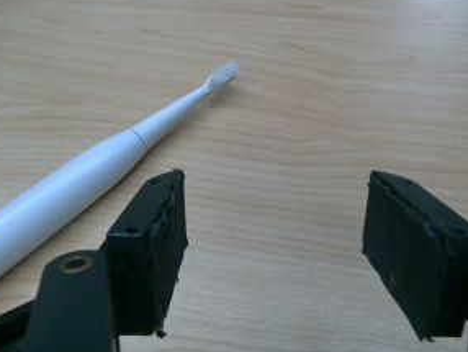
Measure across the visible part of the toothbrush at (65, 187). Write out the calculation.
Real span ≈ 2.4 cm
Opposite edges: (54, 171), (81, 210)
Span in pixels = √((81 - 54)² + (210 - 171)²) = 47 px
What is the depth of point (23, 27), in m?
0.300
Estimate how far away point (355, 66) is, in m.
0.252
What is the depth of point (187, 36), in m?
0.281
